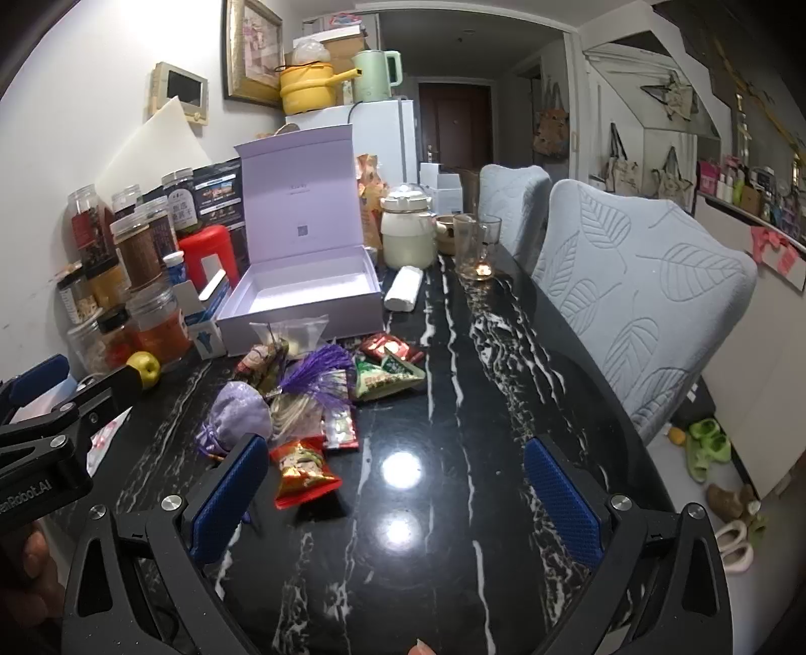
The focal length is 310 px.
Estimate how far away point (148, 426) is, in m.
0.28
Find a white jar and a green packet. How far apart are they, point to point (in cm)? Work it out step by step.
White jar: pixel (407, 223), depth: about 51.4 cm
Green packet: pixel (382, 381), depth: about 30.3 cm
Difference across the image: about 24.8 cm
Depth difference = 51.4 - 30.3 = 21.1 cm
Distance = sqrt(difference across the image^2 + depth difference^2) = sqrt(24.8^2 + 21.1^2) = 32.6 cm
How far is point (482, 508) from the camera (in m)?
0.20
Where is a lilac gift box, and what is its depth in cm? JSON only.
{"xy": [312, 264], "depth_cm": 55.7}
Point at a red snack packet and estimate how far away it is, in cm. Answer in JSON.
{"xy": [306, 478], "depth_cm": 20.0}
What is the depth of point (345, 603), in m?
0.15
